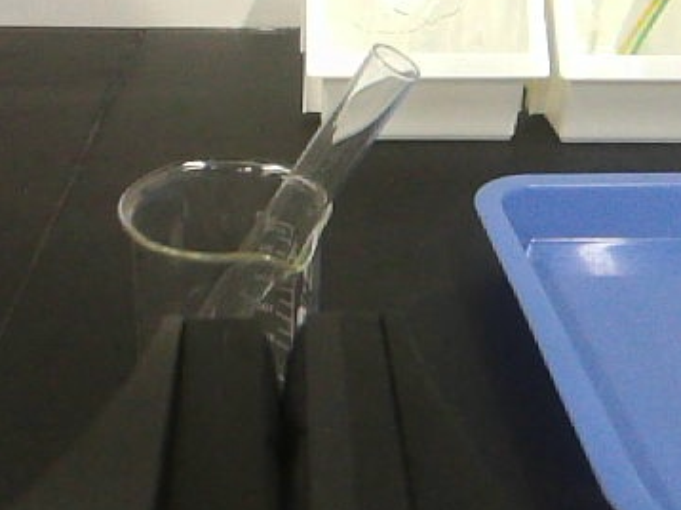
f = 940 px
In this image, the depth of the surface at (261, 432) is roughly 3.7 in.
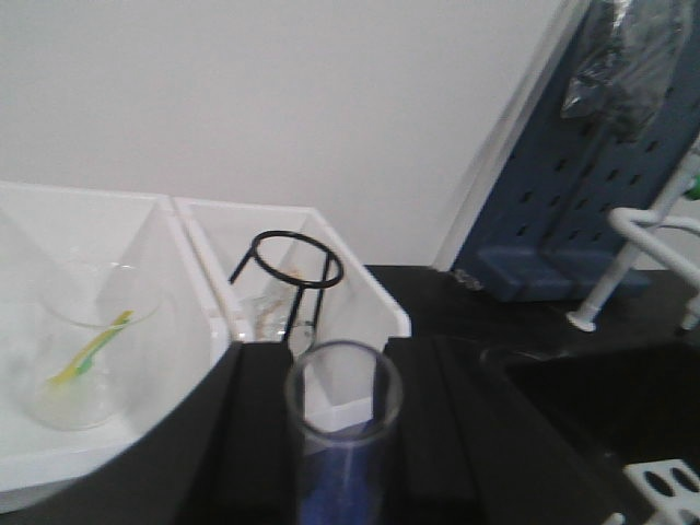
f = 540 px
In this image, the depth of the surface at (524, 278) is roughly 30.3 in.
